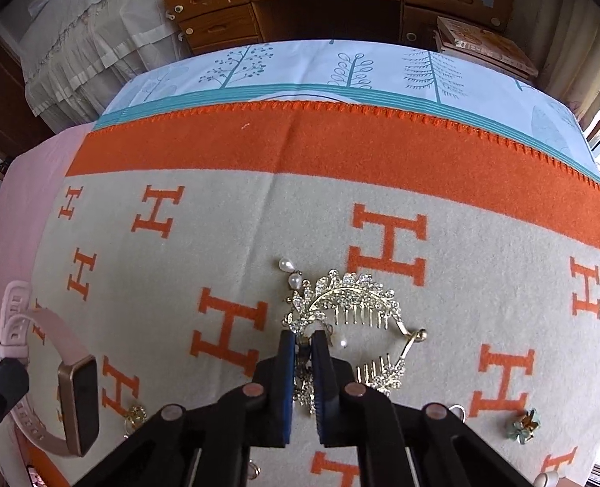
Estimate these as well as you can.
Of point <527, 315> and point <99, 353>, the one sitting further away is point <99, 353>.
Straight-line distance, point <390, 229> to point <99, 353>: 24 centimetres.
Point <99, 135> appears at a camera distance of 27 centimetres.
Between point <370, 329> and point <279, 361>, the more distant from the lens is point <370, 329>.
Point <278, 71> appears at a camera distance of 23 centimetres.
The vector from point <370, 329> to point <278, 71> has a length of 25 centimetres.
